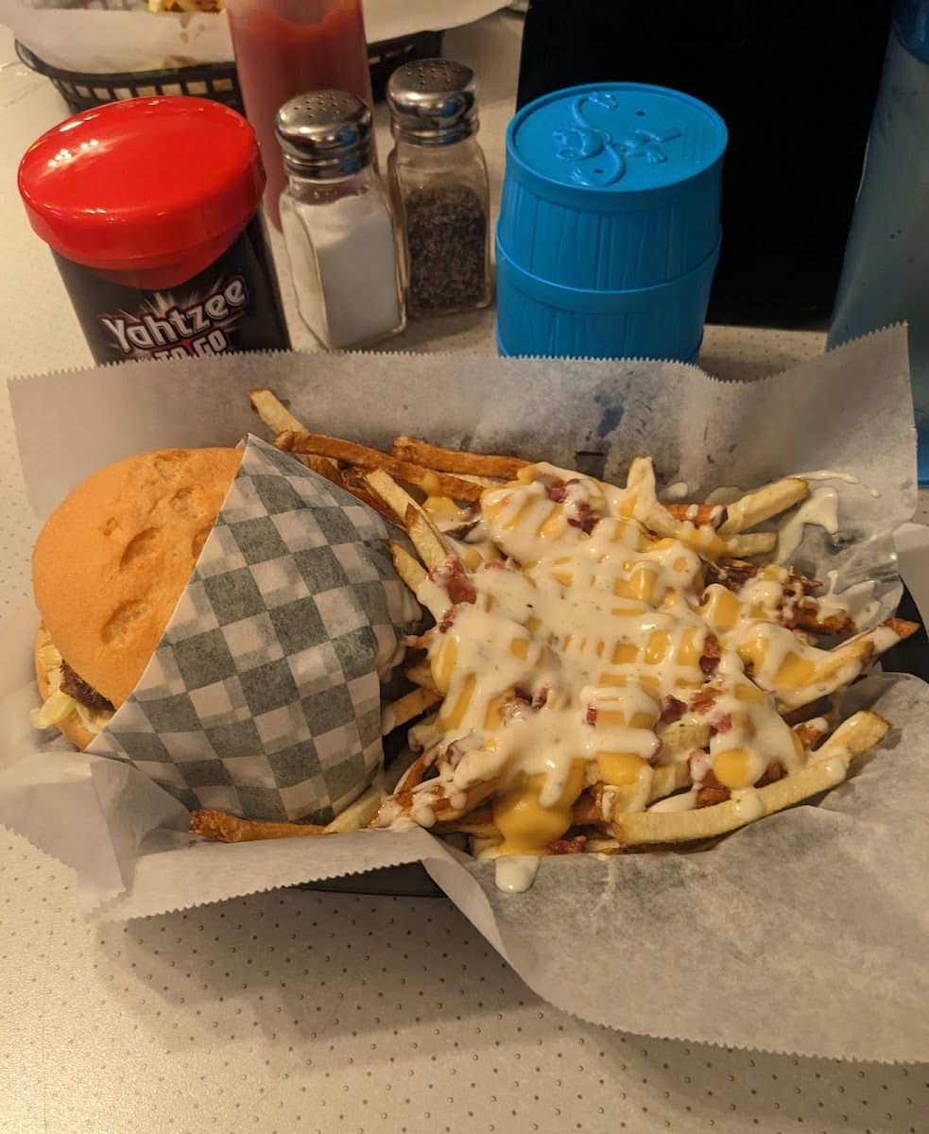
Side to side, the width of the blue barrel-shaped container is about 6.9 cm.
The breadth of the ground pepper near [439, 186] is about 3.7 cm.
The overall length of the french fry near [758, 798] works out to 7.6 cm.
